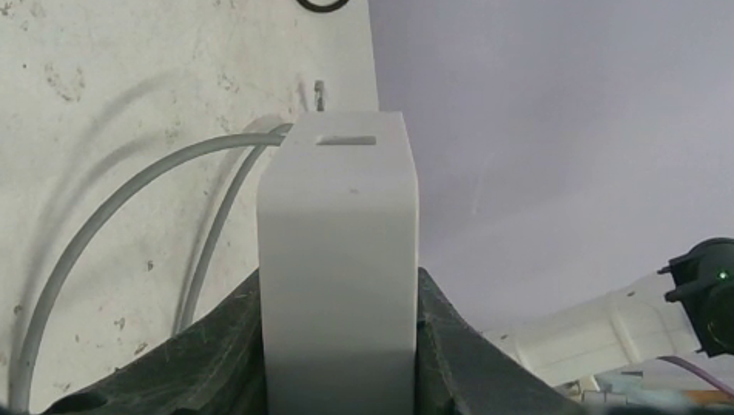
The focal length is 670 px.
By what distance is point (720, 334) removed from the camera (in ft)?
1.671

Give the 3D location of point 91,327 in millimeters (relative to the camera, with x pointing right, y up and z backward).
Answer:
(-134, -58, -324)

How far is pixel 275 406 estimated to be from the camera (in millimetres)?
100

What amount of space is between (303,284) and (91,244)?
0.857 ft

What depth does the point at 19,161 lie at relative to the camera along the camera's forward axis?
27.9 centimetres

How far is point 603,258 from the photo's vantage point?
0.875 meters

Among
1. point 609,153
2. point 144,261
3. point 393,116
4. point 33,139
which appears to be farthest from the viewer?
point 609,153

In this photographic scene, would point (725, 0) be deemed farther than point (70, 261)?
Yes

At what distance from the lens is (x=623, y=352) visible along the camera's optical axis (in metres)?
0.551

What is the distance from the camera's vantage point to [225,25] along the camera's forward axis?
17.58 inches

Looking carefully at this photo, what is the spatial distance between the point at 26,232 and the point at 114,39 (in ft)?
0.364

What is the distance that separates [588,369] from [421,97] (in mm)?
403

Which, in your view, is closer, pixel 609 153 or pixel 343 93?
pixel 343 93

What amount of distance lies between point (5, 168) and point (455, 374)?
0.817 ft

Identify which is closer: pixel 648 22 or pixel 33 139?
pixel 33 139

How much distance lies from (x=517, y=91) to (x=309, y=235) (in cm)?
75.2

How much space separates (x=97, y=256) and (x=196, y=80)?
0.136 meters

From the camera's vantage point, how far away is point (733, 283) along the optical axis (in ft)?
1.632

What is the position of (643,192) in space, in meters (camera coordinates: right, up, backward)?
(0.343, 0.019, -0.824)

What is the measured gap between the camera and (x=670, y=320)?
0.531 m

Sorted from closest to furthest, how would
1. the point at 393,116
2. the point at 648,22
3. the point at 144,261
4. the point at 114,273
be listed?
the point at 393,116
the point at 114,273
the point at 144,261
the point at 648,22

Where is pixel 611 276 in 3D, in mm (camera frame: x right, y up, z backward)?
(323, -92, -880)

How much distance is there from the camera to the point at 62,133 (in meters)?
0.304
